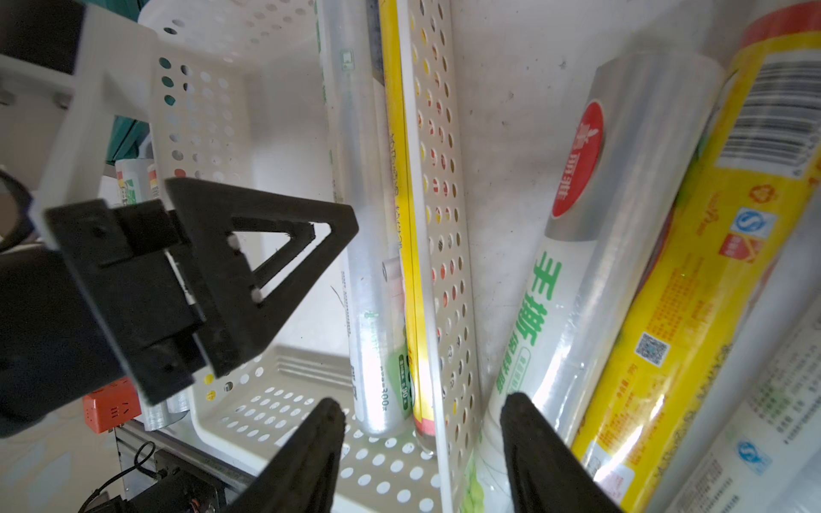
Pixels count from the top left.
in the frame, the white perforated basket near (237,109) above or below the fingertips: above
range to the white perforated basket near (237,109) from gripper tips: 31.7 centimeters
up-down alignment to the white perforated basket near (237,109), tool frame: up 7.9 centimeters
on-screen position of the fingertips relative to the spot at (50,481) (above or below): above
